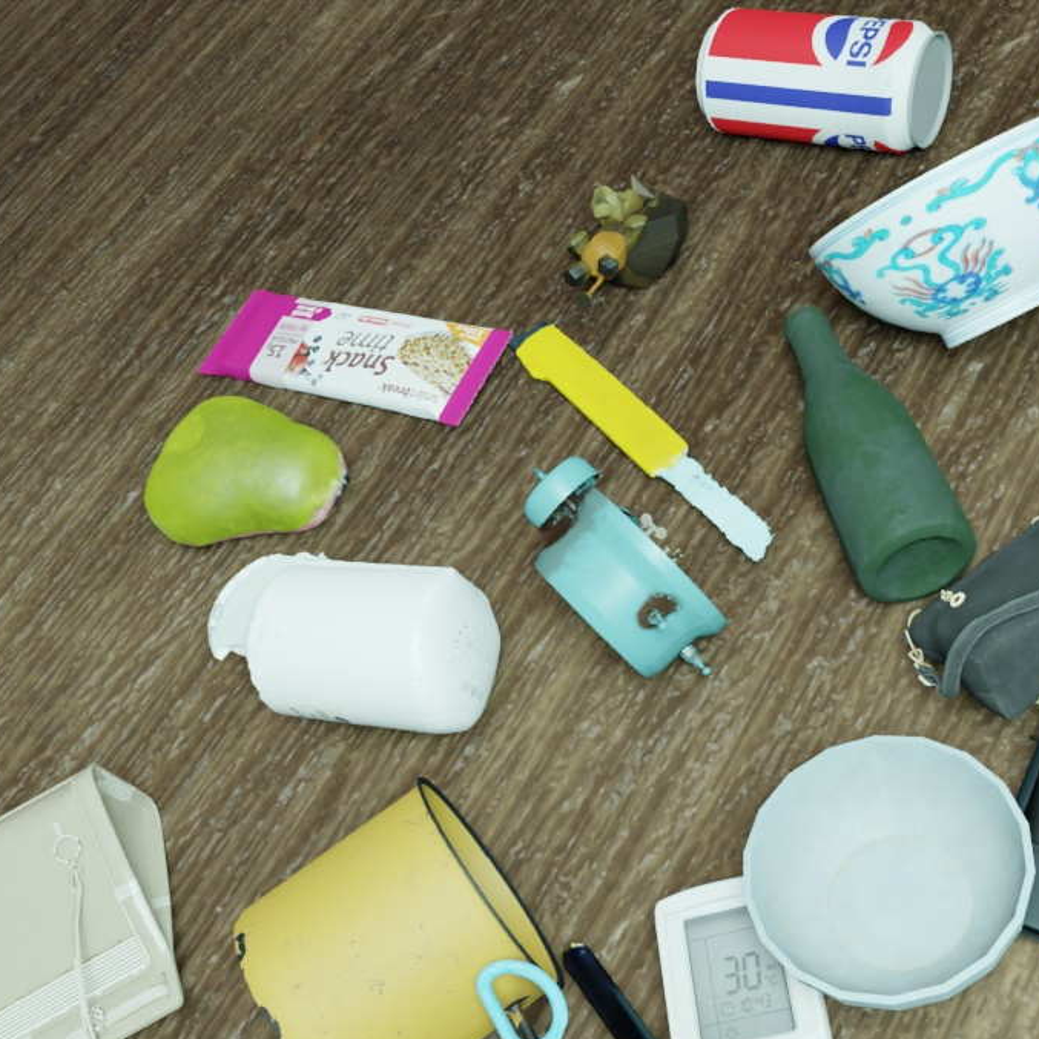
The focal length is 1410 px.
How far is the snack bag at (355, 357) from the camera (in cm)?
82.7
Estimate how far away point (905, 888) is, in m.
0.510
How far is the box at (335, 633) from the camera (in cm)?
67.3
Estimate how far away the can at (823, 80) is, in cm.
80.6
